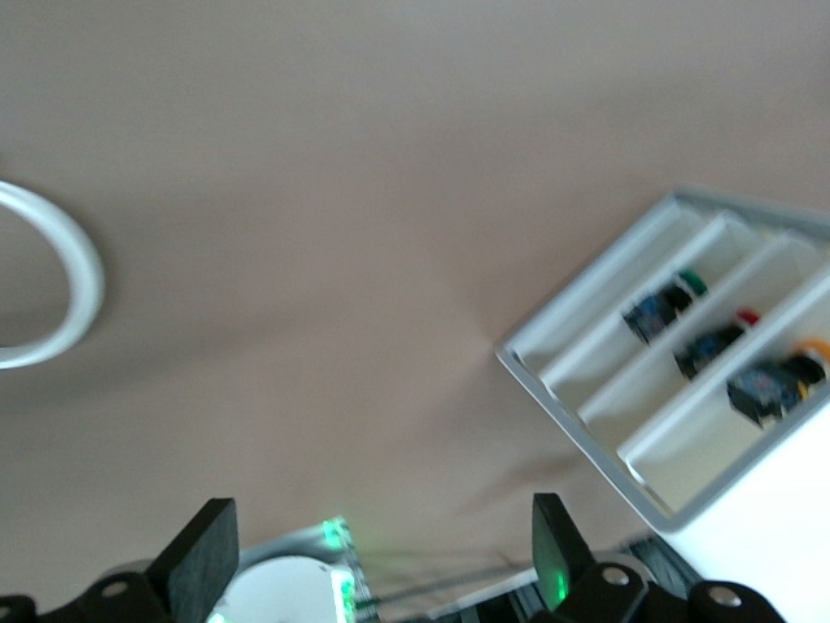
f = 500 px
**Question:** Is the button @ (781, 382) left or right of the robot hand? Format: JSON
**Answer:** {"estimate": "right"}

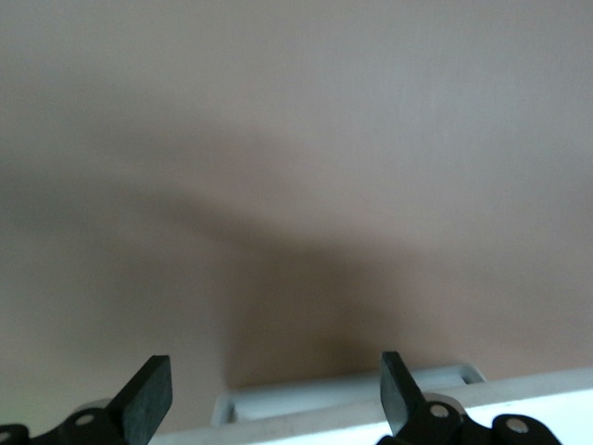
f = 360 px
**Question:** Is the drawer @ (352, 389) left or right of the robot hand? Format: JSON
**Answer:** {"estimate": "right"}

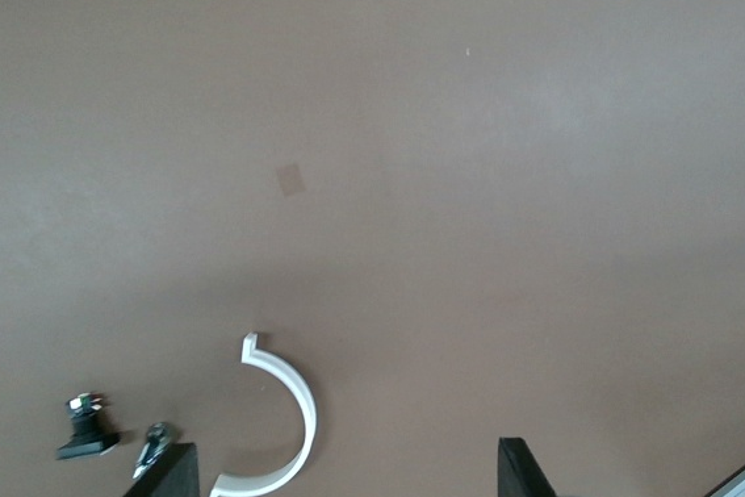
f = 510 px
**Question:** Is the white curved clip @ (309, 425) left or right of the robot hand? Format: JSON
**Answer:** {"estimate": "left"}

